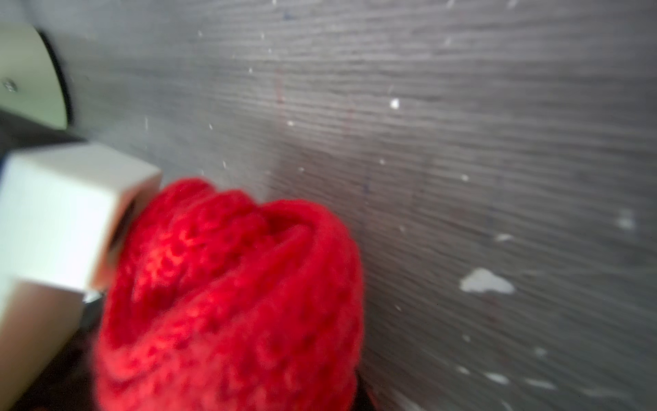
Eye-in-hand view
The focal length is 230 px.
Q1. farther from camera: the point at (90, 39) or the point at (232, 29)?
A1. The point at (90, 39)

Q2. what depth is the point at (383, 145) at
Answer in centimetres.
A2. 6.5 cm

Q3. How big is the depth gap between the point at (263, 62) and the point at (374, 61) in centimetres?
A3. 2.0 cm

Q4. Say how far the point at (374, 61) is from the point at (90, 39). Answer in centimetres.
A4. 21.3 cm

